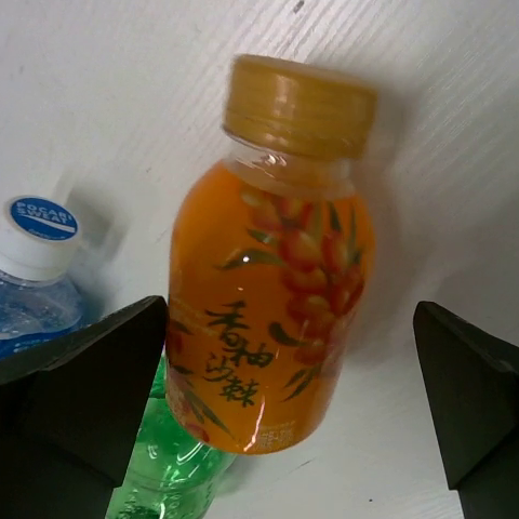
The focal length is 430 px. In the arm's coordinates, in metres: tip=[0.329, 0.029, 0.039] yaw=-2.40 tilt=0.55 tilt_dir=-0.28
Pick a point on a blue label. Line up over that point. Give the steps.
Blue label: at (47, 221)
Spot straight below the gripper: (290, 313)
Gap right in the picture ≈ -0.103 m
Gap up in the picture ≈ 0.024 m
Picture right, in the arm's axes = (cos(yaw), sin(yaw)) = (cos(-2.40), sin(-2.40)) = (-0.737, -0.675)
Picture up, in the arm's axes = (-sin(yaw), cos(yaw)) = (0.675, -0.737)
Move = gap right × picture right + gap up × picture up = -0.103 × (-0.737, -0.675) + 0.024 × (0.675, -0.737) = (0.092, 0.052) m
Goal = tip + move = (0.329, 0.029) + (0.092, 0.052) = (0.421, 0.081) m
Length of the move = √(0.092² + 0.052²) = 0.106 m
Lined up before the move (within 0.02 m)? 0.106 ≥ 0.02, so no
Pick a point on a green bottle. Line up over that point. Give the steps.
Green bottle: at (174, 473)
Spot straight below the gripper: (290, 313)
Gap right in the picture ≈ -0.041 m
Gap up in the picture ≈ -0.068 m
Picture right, in the arm's axes = (cos(yaw), sin(yaw)) = (cos(-2.40), sin(-2.40)) = (-0.737, -0.675)
Picture up, in the arm's axes = (-sin(yaw), cos(yaw)) = (0.675, -0.737)
Move = gap right × picture right + gap up × picture up = -0.041 × (-0.737, -0.675) + (-0.068) × (0.675, -0.737) = (-0.016, 0.078) m
Goal = tip + move = (0.329, 0.029) + (-0.016, 0.078) = (0.313, 0.107) m
Length of the move = √((-0.016)² + 0.078²) = 0.080 m
Lined up before the move (within 0.02 m)? 0.080 ≥ 0.02, so no
